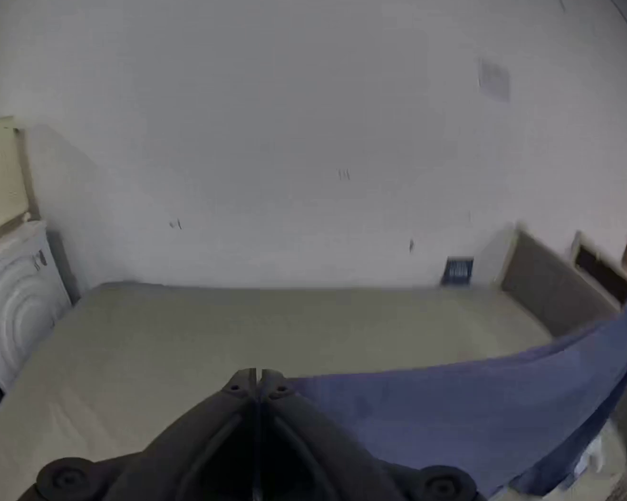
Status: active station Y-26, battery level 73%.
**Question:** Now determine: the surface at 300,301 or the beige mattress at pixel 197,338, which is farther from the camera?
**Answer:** the surface at 300,301

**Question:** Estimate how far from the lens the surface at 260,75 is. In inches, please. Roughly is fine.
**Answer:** 30 inches

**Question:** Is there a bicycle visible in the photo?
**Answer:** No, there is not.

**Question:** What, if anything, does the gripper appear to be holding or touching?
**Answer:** A blue-purple cloth

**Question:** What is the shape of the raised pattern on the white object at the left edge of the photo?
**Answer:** Rounded

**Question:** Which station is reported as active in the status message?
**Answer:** Y-26

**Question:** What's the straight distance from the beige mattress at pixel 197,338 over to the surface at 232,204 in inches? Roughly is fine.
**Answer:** 19 inches

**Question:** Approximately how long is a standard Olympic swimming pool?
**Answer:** A standard Olympic swimming pool is 50 metres long.

